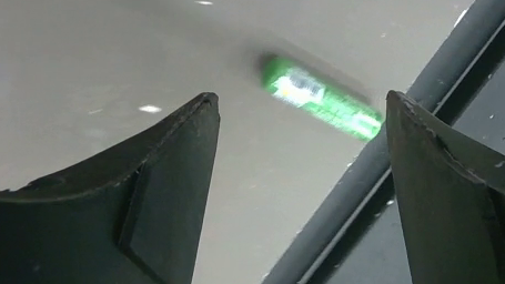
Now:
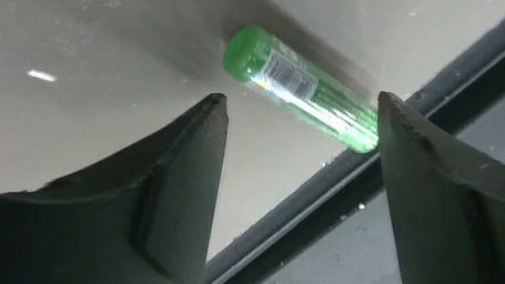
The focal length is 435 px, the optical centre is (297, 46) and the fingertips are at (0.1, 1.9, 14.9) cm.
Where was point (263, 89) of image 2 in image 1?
[286, 96]
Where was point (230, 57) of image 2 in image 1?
[264, 79]
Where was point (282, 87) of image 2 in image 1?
[298, 93]
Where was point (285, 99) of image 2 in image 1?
[302, 102]
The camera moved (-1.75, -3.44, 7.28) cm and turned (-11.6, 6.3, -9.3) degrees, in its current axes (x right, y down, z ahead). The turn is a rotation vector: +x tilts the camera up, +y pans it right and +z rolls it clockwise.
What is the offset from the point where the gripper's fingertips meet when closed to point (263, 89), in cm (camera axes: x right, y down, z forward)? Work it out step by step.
In image 1: (286, 96)
Lens distortion: small
Corrected for the turn = (286, 96) rotated by (11.6, -6.3, 9.3) degrees = (237, 2)
Parallax in y = 2 - 89 = -87 px
Pixels from centre = 2 - 46 = -44 px
Depth = (focal length * move down - pixels from centre * move ahead) / parallax = (435 * (-3.44) - (-44) * 7.28) / (-87) = (-1496.4 - (-320.32)) / (-87) = -1176.08 / (-87) = 13.5 cm
Right of the camera = (x - centre x) * depth / focal length = (263 - 297) * 13.5 / 435 = -1.1 cm
Down from the camera = (y - centre y) * depth / focal length = (89 - 46) * 13.5 / 435 = 1.3 cm
Offset = (right, down, depth) - fingertips = (-1.1, 1.3, 13.5) - (0.1, 1.9, 14.9) = (-1.2, -0.6, -1.4) cm
If I closed now, would that point be between the fingertips? maybe
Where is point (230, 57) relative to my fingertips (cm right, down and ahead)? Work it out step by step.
In image 1: (264, 79)
Lens distortion: small
Corrected for the turn = (264, 79) rotated by (11.6, -6.3, 9.3) degrees = (217, -19)
Parallax in y = -19 - 57 = -76 px
Pixels from centre = -19 - 46 = -65 px
Depth = (focal length * move down - pixels from centre * move ahead) / parallax = (435 * (-3.44) - (-65) * 7.28) / (-76) = (-1496.4 - (-473.2)) / (-76) = -1023.2 / (-76) = 13.5 cm
Right of the camera = (x - centre x) * depth / focal length = (230 - 297) * 13.5 / 435 = -2.1 cm
Down from the camera = (y - centre y) * depth / focal length = (57 - 46) * 13.5 / 435 = 0.3 cm
Offset = (right, down, depth) - fingertips = (-2.1, 0.3, 13.5) - (0.1, 1.9, 14.9) = (-2.2, -1.6, -1.4) cm
If I closed now, would that point be between the fingertips? no
